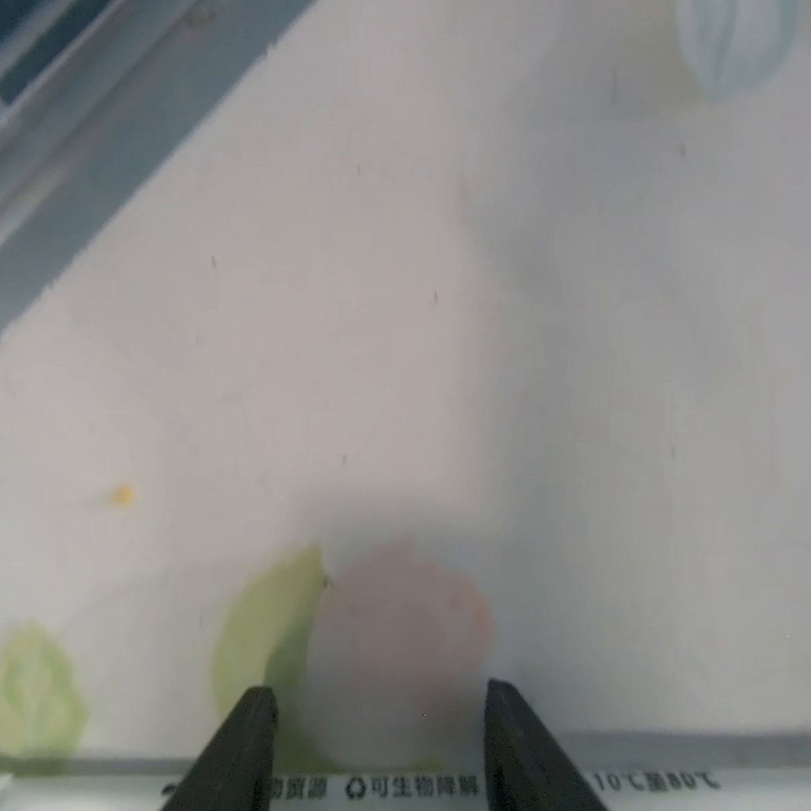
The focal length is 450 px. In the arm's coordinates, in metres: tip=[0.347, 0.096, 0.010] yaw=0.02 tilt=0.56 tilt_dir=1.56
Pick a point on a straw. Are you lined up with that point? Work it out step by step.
Straw: at (728, 780)
Where the gripper would land: (378, 686)
Offset right in the image ~ 0.073 m
Offset up in the image ~ -0.017 m
Image right, in the arm's axes = (cos(yaw), sin(yaw)) = (cos(0.02), sin(0.02)) = (1.000, 0.020)
Image up, in the arm's axes = (-sin(yaw), cos(yaw)) = (-0.020, 1.000)
Move = offset right * image right + offset up * image up = 0.073 * (1.000, 0.020) + (-0.017) * (-0.020, 1.000) = (0.073, -0.016) m
New position = tip + move = (0.347, 0.096) + (0.073, -0.016) = (0.420, 0.080) m
Length of the move = sqrt(0.073**2 + (-0.016)**2) = 0.075 m
Lined up (within 0.02 m)? 0.075 >= 0.02, so no
